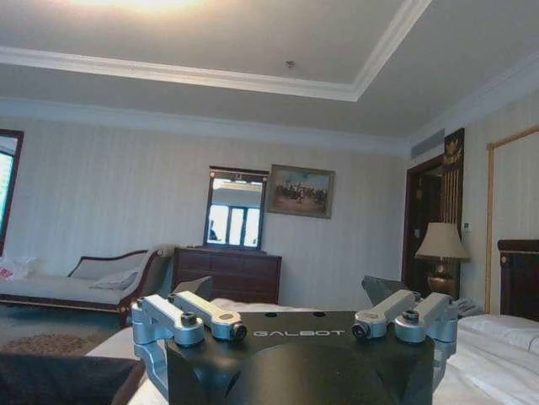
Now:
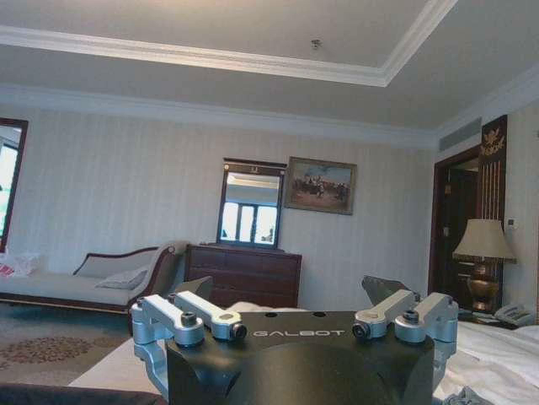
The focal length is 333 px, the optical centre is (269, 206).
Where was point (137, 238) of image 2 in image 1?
[128, 241]
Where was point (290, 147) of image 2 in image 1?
[272, 155]
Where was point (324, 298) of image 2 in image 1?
[304, 296]
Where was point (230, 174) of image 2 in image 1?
[216, 181]
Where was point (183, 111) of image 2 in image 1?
[171, 122]
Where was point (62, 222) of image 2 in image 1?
[57, 227]
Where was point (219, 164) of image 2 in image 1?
[205, 171]
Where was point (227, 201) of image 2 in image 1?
[214, 206]
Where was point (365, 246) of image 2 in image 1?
[342, 248]
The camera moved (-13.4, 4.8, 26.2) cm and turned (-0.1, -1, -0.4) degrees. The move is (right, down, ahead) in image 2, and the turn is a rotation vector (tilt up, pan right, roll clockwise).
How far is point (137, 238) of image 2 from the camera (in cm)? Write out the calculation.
In image 1: (128, 241)
Lens distortion: small
Corrected for the turn = (128, 241) rotated by (0.1, 1, 0.4) degrees = (135, 239)
Shift in x = 135 − 137 = -2 px, too small to triangulate
Depth ≈ 374.0 cm
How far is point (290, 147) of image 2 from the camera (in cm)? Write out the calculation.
In image 1: (272, 155)
Lens distortion: small
Corrected for the turn = (272, 155) rotated by (0.1, 1, 0.4) degrees = (278, 154)
Shift in x = 278 − 290 = -12 px
Pixels from centre = 278 − 269 = 9 px
Depth = (focal length × move right − pixels from centre × move ahead) / shift = (333 × (-13.4) − 9 × 26.2) / (-12) = (-4462.2 − 235.8) / (-12) = -4698 / (-12) = 391.5 cm
